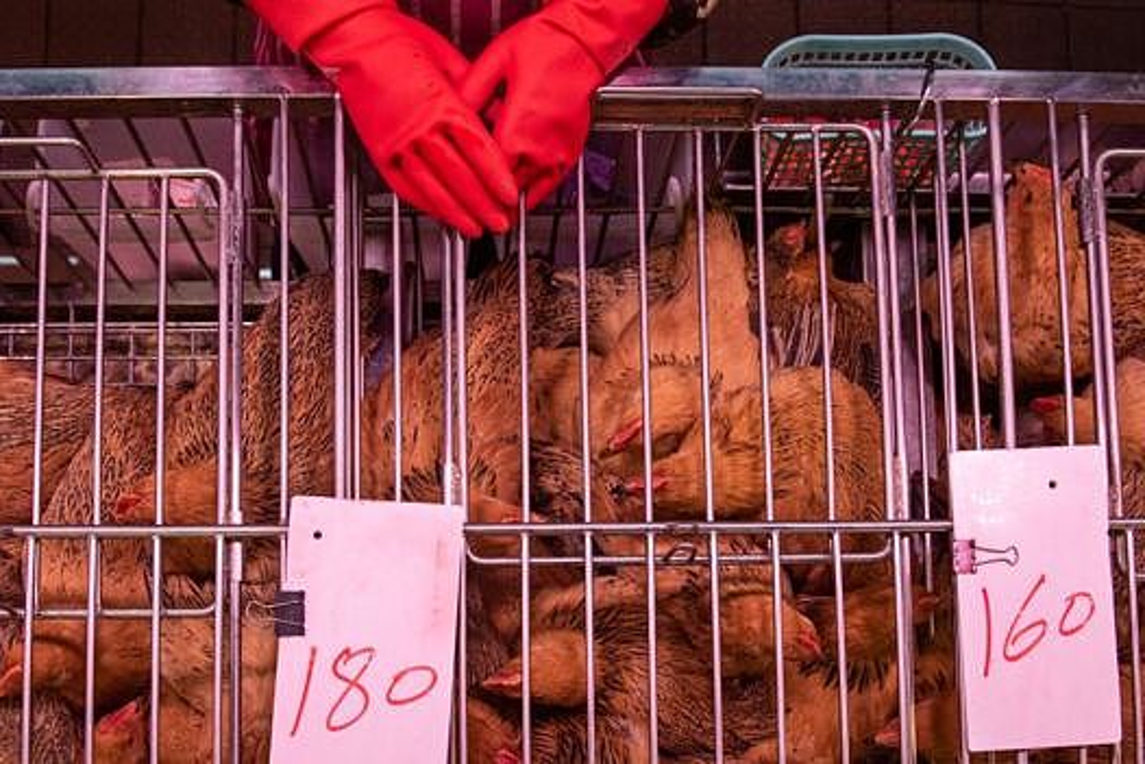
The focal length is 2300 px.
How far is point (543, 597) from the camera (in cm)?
197.2
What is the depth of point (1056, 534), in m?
1.831
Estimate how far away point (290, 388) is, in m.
2.037
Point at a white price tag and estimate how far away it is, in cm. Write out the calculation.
Position in the image: (1035, 597)
Edge pixels: (1026, 449), (1043, 747)
Span in the image = √((1043 - 1026)² + (747 - 449)²) = 298 px
Actual span ≈ 23.7 cm
Depth = focal length · actual span / span in the image = 2300 · 23.7 / 298 = 182.9 cm
